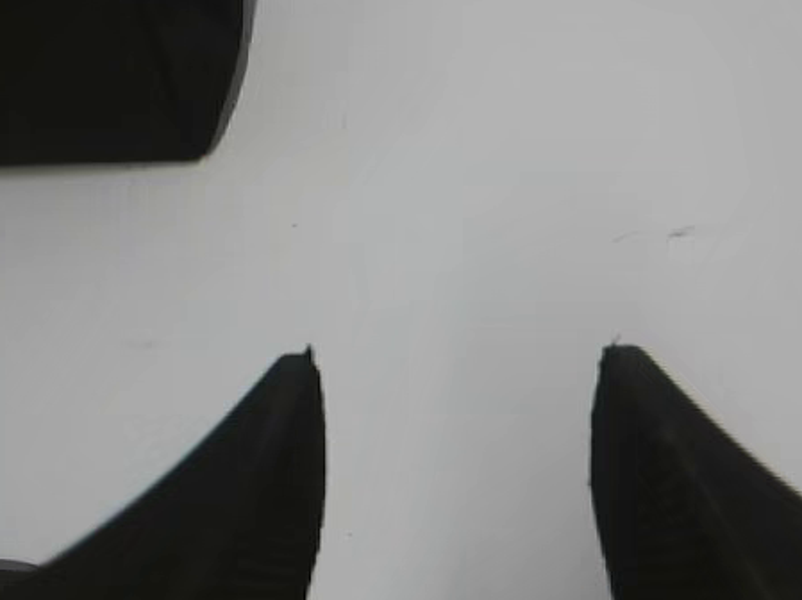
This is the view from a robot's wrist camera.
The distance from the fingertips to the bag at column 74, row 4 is 28 centimetres.
